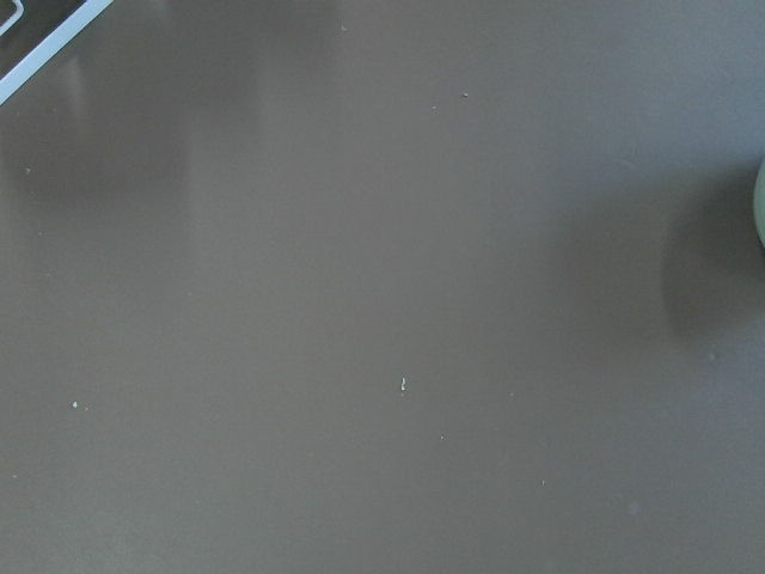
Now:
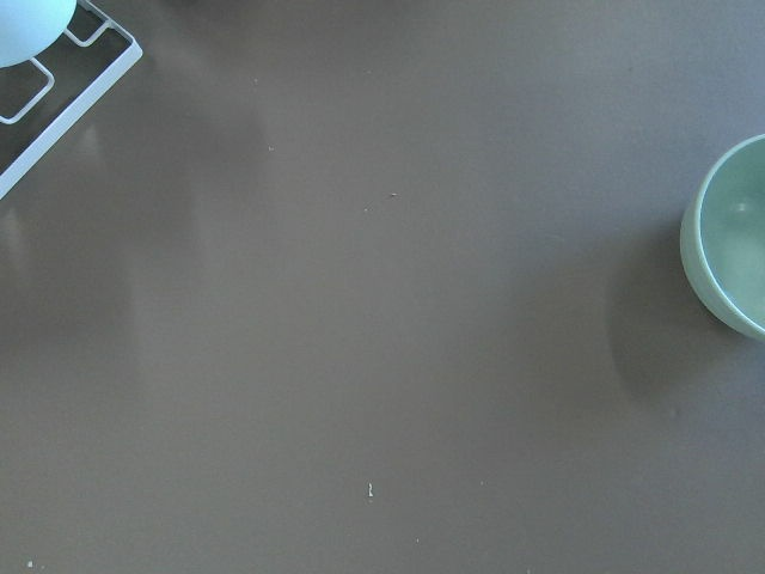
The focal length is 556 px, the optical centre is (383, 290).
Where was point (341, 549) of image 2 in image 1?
[367, 435]
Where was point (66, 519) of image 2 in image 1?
[108, 369]
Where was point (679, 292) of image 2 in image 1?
[742, 237]
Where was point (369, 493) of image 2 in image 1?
[401, 387]
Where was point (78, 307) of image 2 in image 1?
[135, 166]
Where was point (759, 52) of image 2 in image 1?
out of view
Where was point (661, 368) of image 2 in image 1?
[709, 311]
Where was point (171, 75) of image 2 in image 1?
out of view
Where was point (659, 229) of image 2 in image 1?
[735, 169]
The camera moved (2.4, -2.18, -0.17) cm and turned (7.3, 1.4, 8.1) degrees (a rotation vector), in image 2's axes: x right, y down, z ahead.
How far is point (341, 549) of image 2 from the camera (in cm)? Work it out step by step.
Match in image 1: (367, 435)
Lens distortion: small
With the camera's turn undone = (367, 435) rotated by (-7.3, -1.4, -8.1) degrees = (379, 515)
Disparity in x = 379 - 341 = 38 px
Pixels from centre = 379 - 383 = -4 px
Depth = (focal length * move right - pixels from centre * move ahead) / disparity = (556 * 2.4 - (-4) * (-0.17)) / 38 = (1334.4 - 0.68) / 38 = 1333.72 / 38 = 35.1 cm
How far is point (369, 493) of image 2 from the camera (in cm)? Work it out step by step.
Match in image 1: (401, 387)
Lens distortion: small
With the camera's turn undone = (401, 387) rotated by (-7.3, -1.4, -8.1) degrees = (407, 459)
Disparity in x = 407 - 369 = 38 px
Pixels from centre = 407 - 383 = 24 px
Depth = (focal length * move right - pixels from centre * move ahead) / disparity = (556 * 2.4 - 24 * (-0.17)) / 38 = (1334.4 - (-4.08)) / 38 = 1338.48 / 38 = 35.2 cm
